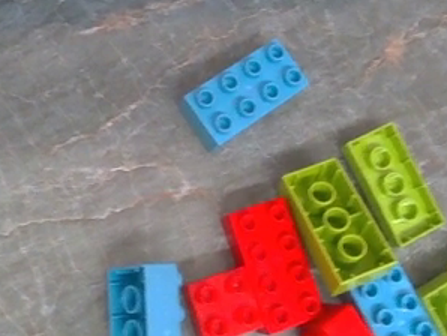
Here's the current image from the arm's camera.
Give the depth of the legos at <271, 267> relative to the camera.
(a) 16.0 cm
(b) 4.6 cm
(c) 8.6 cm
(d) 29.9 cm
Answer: d
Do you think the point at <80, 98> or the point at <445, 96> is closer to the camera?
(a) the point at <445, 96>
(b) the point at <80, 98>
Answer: b
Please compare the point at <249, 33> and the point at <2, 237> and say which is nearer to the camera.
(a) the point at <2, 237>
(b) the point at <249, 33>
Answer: a
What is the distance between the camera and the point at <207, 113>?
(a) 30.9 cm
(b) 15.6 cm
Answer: a
